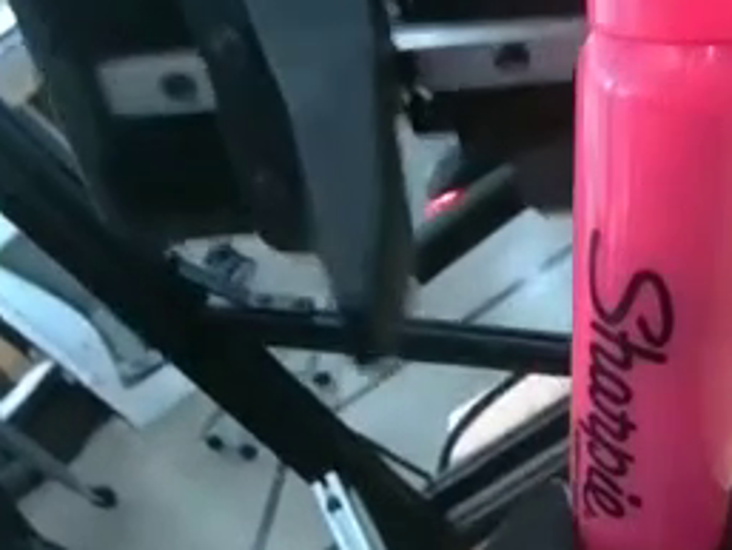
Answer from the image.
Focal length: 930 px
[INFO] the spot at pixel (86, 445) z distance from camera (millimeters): 4802
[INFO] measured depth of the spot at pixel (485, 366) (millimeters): 542
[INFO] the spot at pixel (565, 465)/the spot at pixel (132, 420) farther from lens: spot at pixel (132, 420)
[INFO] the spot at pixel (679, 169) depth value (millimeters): 69
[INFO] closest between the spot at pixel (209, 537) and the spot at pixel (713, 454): spot at pixel (713, 454)
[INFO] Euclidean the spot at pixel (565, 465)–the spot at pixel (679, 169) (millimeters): 532
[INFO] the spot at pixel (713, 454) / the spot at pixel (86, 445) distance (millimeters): 4986
